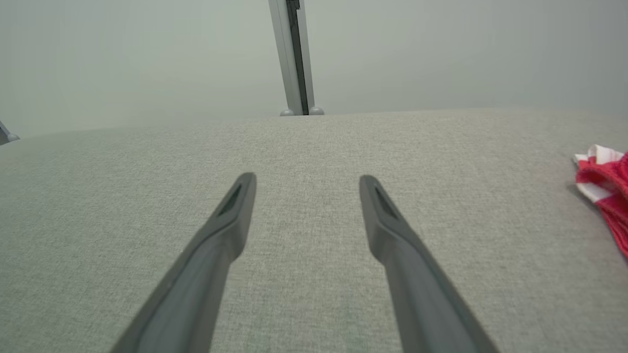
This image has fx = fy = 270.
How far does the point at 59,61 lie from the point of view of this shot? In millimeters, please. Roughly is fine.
I'd estimate 659 mm.
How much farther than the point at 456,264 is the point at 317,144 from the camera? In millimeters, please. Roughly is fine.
It's 132 mm deeper.
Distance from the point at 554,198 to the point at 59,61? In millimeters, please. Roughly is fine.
About 1032 mm, straight-line.
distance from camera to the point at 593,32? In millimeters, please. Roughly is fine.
Looks like 498 mm.
